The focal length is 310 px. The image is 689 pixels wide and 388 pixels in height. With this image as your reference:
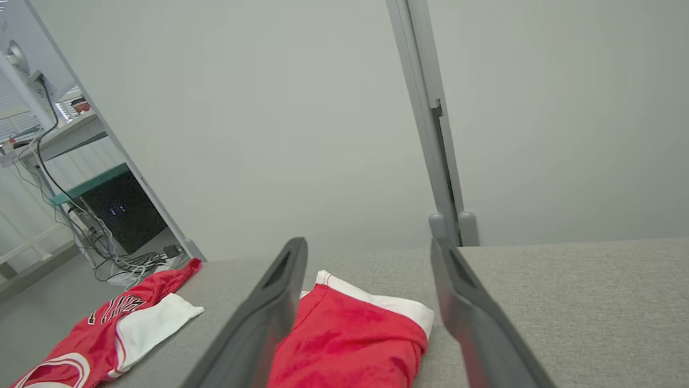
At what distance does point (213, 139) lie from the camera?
2.958ft

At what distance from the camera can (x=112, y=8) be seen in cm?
78.4

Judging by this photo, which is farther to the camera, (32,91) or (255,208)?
(32,91)

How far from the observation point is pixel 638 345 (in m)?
0.22

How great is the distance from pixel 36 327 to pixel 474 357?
2.09 m

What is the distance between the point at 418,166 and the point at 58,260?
248.9cm

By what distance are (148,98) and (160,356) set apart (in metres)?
0.78

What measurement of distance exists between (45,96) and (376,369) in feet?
5.13

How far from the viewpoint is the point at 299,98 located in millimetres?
732

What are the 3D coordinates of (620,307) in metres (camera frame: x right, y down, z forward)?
(0.246, 0.102, 0.252)

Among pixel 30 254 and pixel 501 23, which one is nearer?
pixel 501 23

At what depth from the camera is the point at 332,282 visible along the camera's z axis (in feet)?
1.08

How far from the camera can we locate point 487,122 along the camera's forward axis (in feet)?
1.96

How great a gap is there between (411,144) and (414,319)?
1.572 ft

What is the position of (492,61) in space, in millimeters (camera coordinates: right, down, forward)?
(271, -243, 541)

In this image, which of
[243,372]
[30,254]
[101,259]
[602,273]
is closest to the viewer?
[243,372]

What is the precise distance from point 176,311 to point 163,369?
0.342ft

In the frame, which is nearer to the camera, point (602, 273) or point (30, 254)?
point (602, 273)

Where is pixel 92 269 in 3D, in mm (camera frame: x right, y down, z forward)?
(-1390, 420, 1738)

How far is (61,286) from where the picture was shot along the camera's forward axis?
5.709ft

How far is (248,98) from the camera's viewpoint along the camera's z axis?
787mm

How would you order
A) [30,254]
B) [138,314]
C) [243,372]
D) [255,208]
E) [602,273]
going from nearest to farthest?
[243,372] < [602,273] < [138,314] < [255,208] < [30,254]

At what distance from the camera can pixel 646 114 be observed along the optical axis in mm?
480
